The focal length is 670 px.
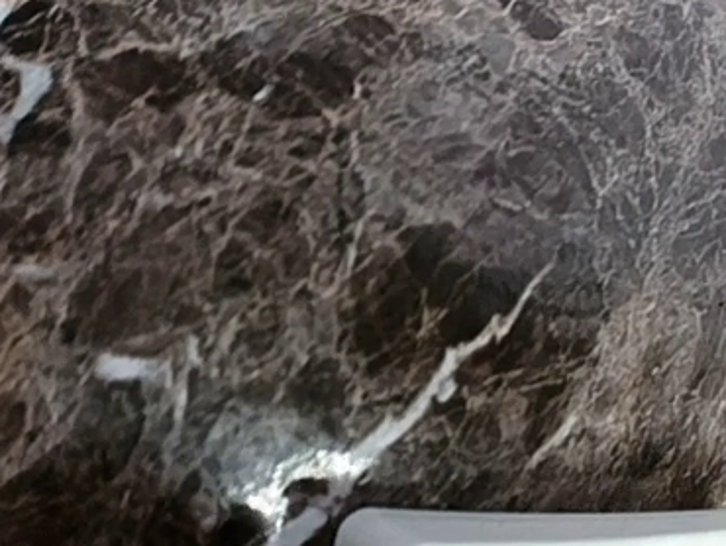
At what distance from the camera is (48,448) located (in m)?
0.083

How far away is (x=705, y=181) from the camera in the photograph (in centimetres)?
17.7

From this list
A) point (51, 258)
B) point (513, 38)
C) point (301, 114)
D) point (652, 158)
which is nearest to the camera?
point (51, 258)

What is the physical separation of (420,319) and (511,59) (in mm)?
56

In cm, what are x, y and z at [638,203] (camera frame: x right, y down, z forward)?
(6.8, -1.7, 15.6)

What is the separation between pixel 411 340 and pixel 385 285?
11 mm

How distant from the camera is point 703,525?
5.47 inches

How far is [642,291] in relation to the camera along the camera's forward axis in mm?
158

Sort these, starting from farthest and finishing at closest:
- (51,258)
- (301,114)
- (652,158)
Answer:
(652,158), (301,114), (51,258)

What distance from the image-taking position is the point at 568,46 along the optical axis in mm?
141

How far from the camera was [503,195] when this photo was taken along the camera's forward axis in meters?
0.129

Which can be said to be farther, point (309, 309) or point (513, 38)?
point (513, 38)

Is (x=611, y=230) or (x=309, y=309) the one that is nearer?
(x=309, y=309)

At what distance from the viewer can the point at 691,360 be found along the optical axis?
0.573 feet

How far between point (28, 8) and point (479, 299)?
92 mm

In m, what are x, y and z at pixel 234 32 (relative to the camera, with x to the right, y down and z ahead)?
(-0.019, -0.037, 0.097)

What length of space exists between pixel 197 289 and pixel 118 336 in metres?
0.013

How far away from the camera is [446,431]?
0.402 feet

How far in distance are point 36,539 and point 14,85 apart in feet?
0.206

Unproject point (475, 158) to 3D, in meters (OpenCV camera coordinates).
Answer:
(0.021, -0.022, 0.125)

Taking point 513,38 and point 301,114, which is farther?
point 513,38

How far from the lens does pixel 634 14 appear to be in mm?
157
